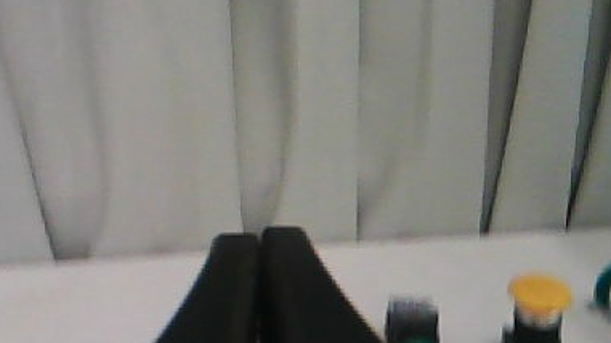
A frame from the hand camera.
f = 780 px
Q1. Looking at the picture, what's the actual width of the yellow button in mm? Just the number.
A1. 36

Q2. How far back from the lens is the yellow button in mm? Just the number.
A2. 495

